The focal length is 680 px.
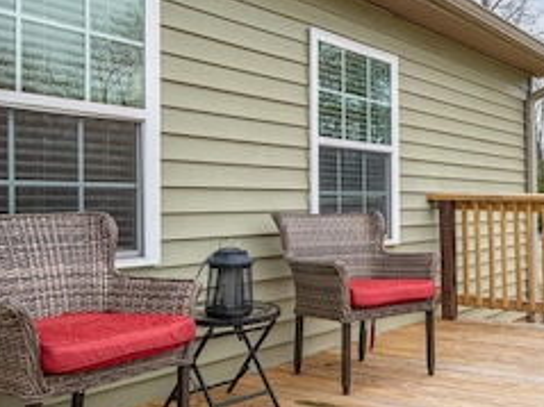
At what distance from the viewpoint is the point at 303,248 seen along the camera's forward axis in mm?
4045

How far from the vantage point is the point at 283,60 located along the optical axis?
4.35 metres

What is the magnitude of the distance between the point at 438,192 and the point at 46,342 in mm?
3971

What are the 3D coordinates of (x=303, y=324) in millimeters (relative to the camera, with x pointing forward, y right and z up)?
(4281, 222, -743)

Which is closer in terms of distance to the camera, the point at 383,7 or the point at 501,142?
the point at 383,7

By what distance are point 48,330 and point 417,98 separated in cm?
381

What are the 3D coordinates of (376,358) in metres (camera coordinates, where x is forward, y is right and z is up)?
(4.26, 0.67, -0.97)

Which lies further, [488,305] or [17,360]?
[488,305]

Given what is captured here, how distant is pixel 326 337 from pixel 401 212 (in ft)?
4.24

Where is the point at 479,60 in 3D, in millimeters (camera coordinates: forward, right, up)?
(6466, 2055, 1428)

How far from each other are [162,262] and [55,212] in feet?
2.01

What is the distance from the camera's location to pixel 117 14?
3495 mm

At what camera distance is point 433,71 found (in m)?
5.80

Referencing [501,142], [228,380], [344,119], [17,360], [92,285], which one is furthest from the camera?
[501,142]

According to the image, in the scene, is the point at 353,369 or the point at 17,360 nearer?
the point at 17,360

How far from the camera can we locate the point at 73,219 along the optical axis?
123 inches

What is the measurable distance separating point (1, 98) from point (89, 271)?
0.78 metres

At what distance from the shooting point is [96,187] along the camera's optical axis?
3.46 metres

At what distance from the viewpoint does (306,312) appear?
3740mm

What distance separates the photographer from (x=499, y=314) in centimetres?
678

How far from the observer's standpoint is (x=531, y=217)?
499 cm

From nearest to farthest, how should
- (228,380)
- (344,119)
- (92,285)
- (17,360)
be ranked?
(17,360) < (92,285) < (228,380) < (344,119)

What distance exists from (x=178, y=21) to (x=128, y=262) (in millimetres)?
1286
